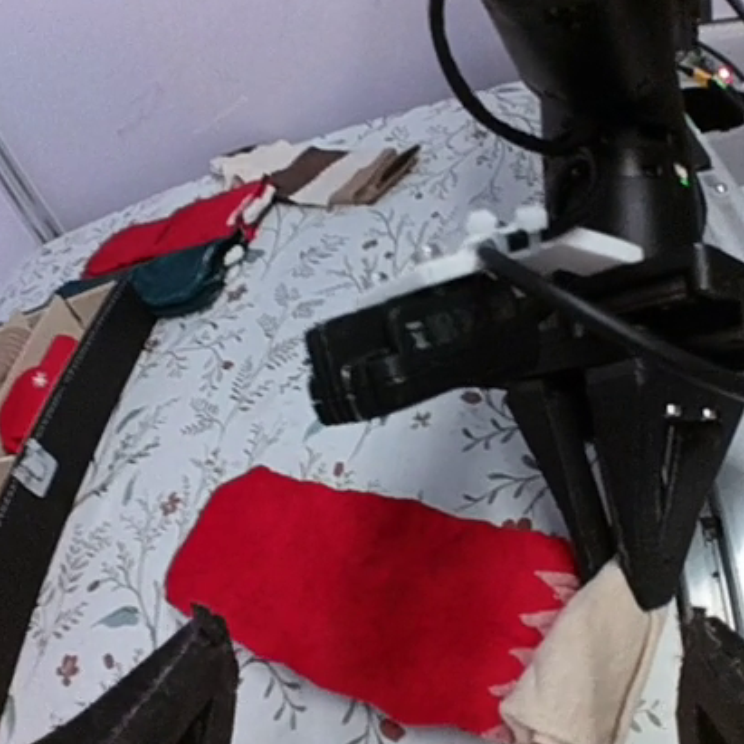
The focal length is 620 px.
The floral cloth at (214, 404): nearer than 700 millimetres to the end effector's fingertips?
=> Yes.
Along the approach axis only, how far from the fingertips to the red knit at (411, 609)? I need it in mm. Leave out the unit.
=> 81
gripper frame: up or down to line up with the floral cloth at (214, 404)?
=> down
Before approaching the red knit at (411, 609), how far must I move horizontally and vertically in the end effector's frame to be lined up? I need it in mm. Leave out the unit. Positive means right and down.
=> -15, 85
